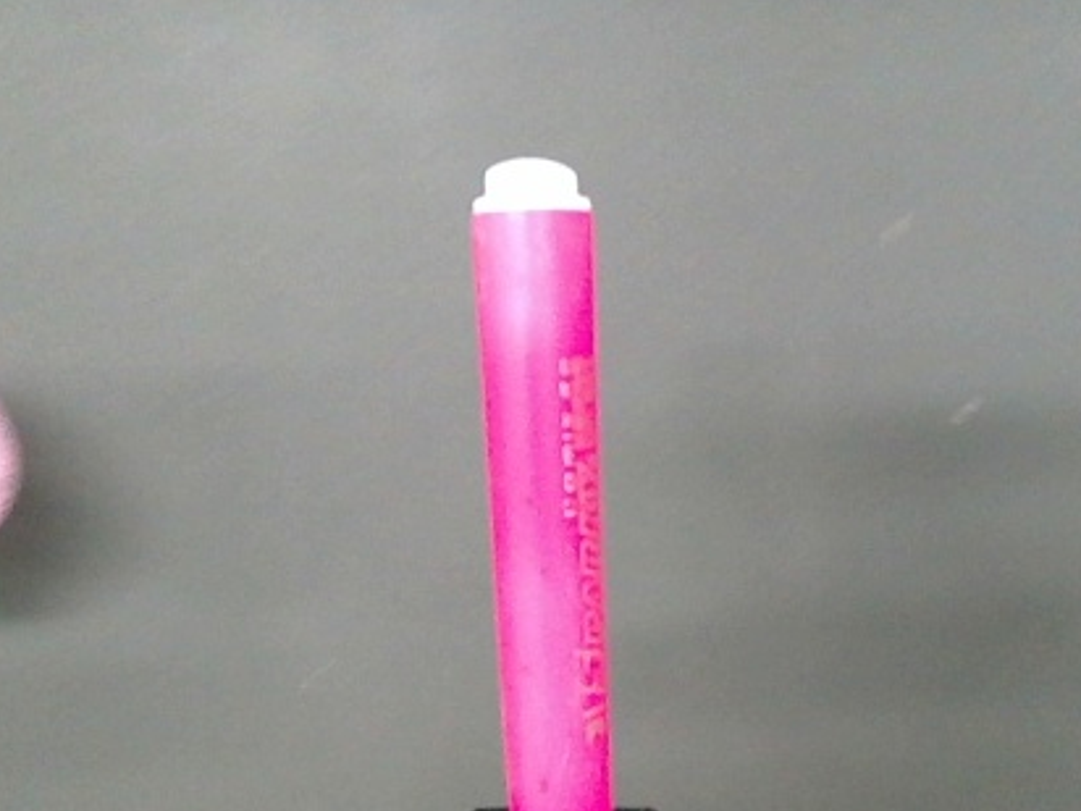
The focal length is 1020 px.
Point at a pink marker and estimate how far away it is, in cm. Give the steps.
Pixel: (531, 227)
Opposite edges: (490, 519), (598, 514)
Apparent span = √((598 - 490)² + (519 - 514)²) = 108 px
Actual span ≈ 1.5 cm
Depth = focal length · actual span / apparent span = 1020 · 1.5 / 108 = 14.2 cm
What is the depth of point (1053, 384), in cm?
38.2
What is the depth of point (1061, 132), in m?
0.356
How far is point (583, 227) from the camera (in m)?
0.136
